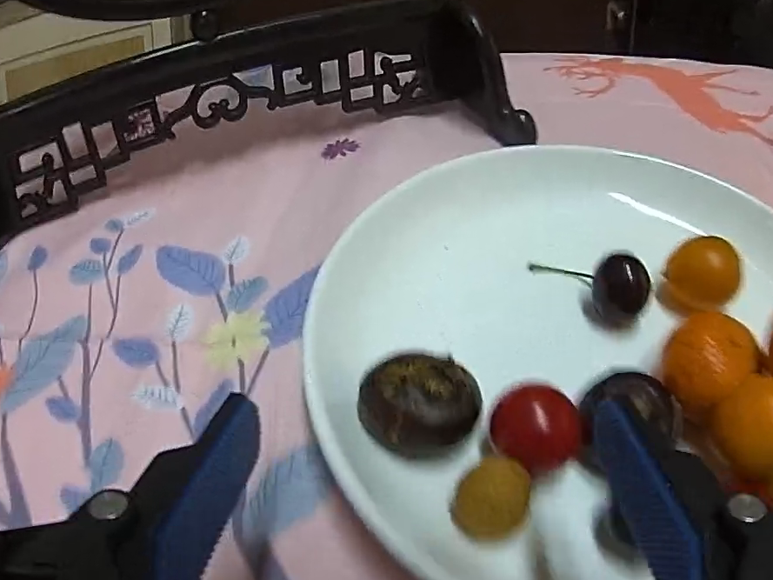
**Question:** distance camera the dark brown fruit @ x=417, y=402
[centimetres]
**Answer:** It's 16.7 cm away.

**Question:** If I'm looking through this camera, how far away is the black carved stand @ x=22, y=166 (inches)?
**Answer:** The depth is 10.5 in.

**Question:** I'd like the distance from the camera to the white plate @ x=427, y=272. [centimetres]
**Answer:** 24.4 cm, roughly.

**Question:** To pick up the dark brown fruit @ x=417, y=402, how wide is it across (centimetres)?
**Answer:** About 4.1 cm across.

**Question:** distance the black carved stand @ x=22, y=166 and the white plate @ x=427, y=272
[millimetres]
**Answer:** They're about 268 mm apart.

